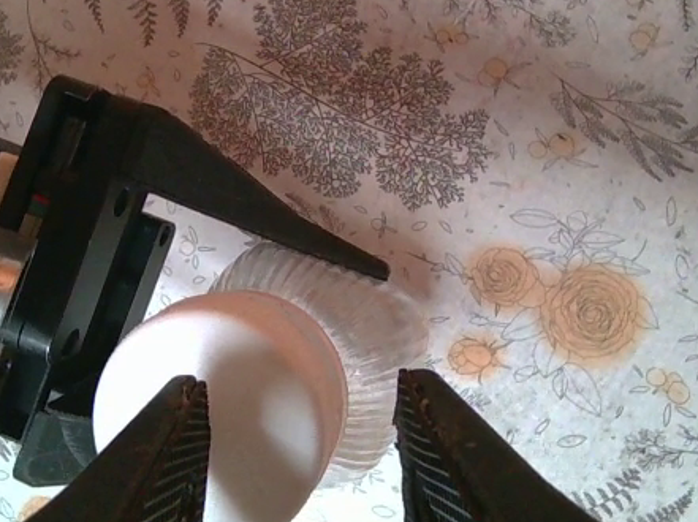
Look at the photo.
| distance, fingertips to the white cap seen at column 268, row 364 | 1 centimeter |
